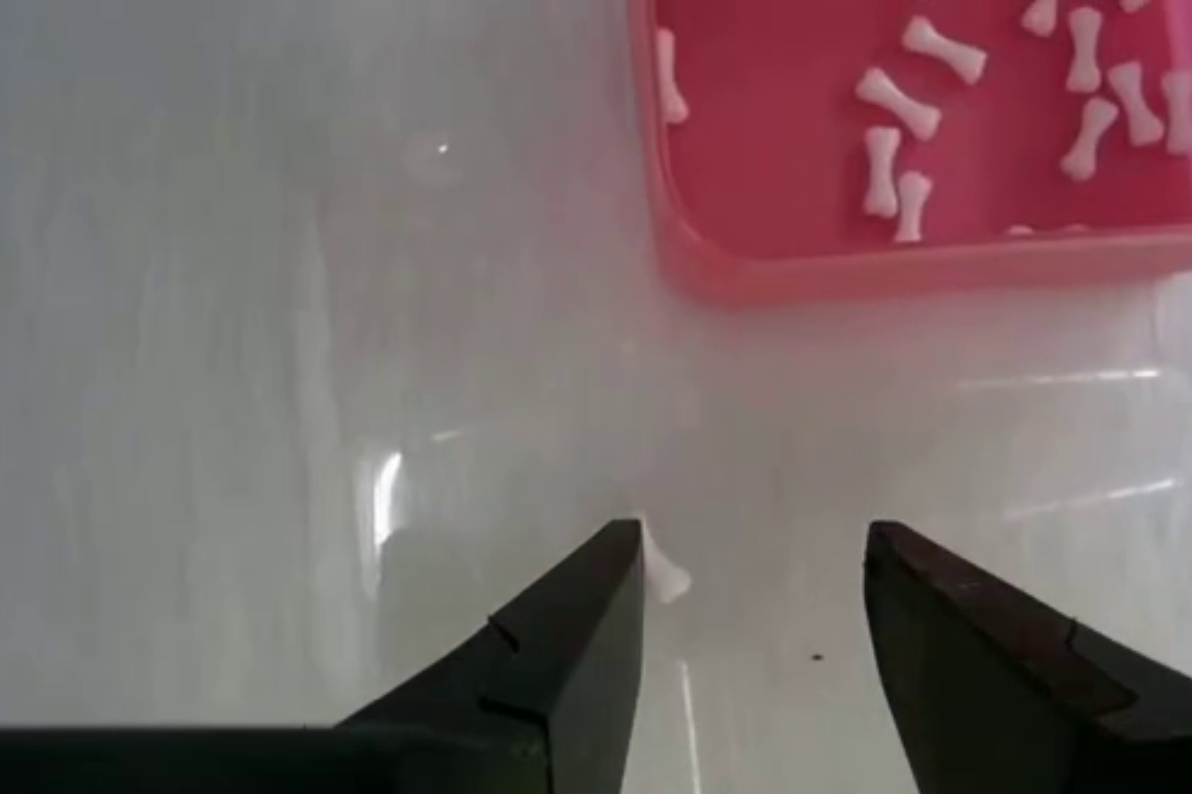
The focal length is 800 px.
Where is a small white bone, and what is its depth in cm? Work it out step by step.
Pixel: (880, 93)
Endpoints: (861, 78), (936, 128)
Size in the image = √((936 − 861)² + (128 − 78)²) = 90 px
True size ≈ 2.5 cm
Depth = focal length × true size / size in the image = 800 × 2.5 / 90 = 22.2 cm
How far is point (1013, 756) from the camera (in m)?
0.070
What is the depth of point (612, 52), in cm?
21.3
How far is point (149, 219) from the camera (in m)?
0.190
